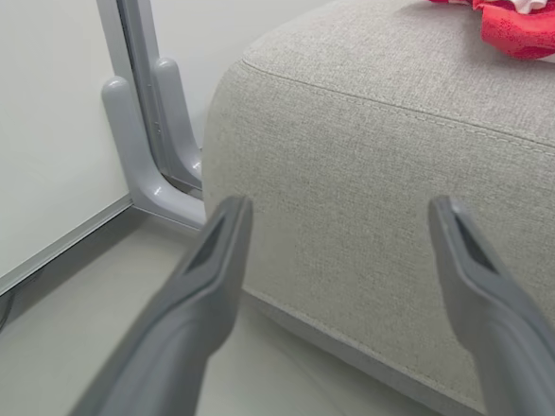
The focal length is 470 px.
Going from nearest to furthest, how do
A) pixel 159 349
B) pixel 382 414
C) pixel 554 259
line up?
pixel 159 349, pixel 554 259, pixel 382 414

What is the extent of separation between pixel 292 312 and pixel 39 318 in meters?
0.356

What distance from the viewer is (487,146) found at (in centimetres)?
25.9

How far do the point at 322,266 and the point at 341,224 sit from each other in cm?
5.0

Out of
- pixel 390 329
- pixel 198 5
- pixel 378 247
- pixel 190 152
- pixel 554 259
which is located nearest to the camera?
pixel 554 259

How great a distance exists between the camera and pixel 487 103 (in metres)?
0.268

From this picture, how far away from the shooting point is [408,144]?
0.286 meters

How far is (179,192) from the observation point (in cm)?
68.4

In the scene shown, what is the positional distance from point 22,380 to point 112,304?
0.120 metres

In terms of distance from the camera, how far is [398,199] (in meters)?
0.297

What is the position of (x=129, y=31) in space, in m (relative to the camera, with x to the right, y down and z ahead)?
(-0.182, -0.220, 0.594)

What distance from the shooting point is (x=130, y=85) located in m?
0.612

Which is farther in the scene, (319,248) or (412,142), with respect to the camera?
(319,248)

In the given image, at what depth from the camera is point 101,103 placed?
590mm

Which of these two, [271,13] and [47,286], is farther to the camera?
[271,13]

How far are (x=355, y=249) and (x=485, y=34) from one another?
175 millimetres

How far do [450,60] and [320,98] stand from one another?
9.5 cm

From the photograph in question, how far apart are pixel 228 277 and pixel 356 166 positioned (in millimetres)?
233

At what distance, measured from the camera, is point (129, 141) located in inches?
25.19

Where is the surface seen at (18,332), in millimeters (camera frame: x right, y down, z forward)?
(-301, 146, 603)

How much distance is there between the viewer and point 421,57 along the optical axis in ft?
1.018

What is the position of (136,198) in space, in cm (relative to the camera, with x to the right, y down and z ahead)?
(-19.1, -1.5, 68.0)

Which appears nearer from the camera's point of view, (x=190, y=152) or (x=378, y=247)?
(x=378, y=247)
